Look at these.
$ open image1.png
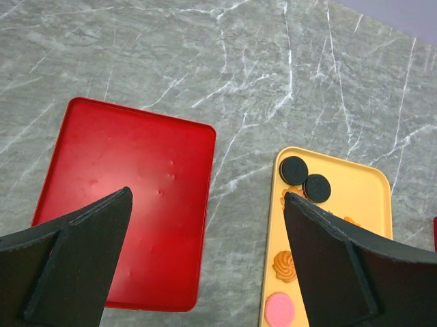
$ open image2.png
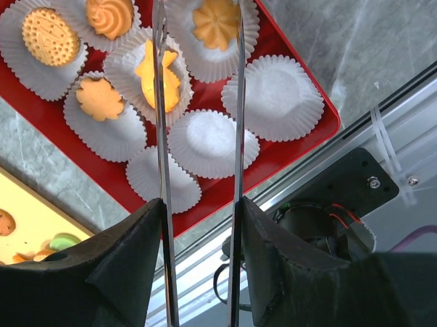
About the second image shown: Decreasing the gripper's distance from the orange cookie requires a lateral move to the left.
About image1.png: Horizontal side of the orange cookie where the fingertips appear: left
